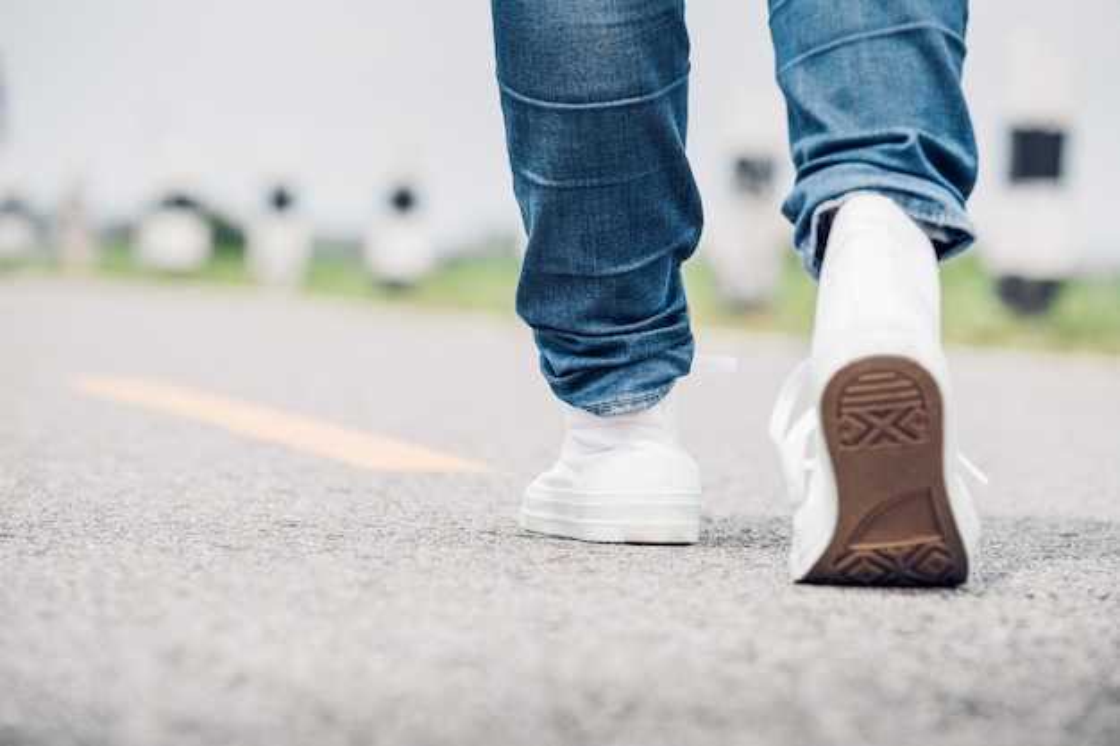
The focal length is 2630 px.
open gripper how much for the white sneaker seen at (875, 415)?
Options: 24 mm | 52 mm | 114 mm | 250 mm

114 mm

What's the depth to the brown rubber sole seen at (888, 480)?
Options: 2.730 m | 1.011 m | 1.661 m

1.661 m

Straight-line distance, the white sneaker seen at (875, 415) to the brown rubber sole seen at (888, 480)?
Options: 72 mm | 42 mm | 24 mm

42 mm

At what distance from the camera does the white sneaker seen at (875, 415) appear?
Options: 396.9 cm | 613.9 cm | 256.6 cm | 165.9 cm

165.9 cm

